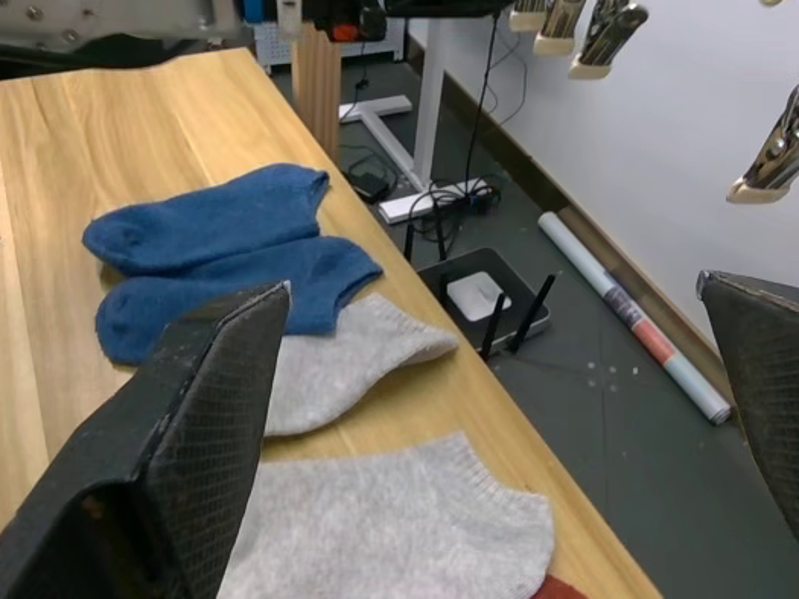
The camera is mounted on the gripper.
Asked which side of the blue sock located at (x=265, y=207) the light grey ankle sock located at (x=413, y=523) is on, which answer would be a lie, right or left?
left
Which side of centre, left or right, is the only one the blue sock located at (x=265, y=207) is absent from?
right
